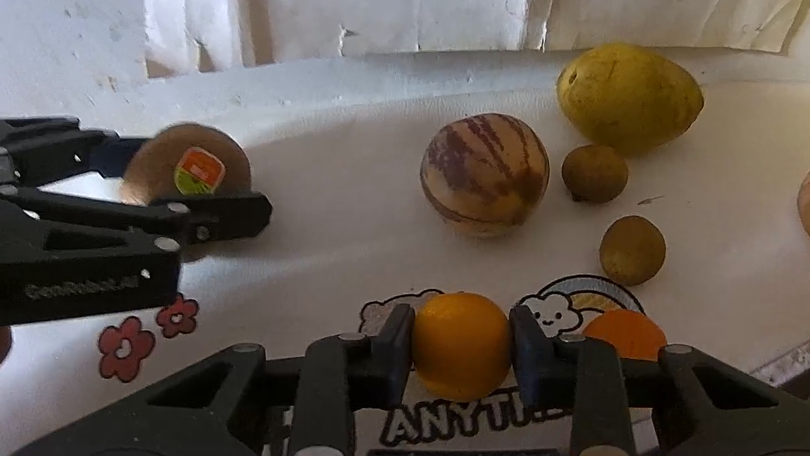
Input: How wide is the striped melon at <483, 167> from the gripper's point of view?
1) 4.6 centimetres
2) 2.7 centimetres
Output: 1
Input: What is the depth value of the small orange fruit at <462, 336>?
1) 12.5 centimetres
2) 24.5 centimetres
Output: 1
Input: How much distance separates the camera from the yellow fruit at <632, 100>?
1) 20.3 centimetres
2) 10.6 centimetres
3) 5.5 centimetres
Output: 1
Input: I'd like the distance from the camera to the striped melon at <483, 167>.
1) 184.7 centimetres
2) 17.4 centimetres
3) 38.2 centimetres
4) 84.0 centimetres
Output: 2
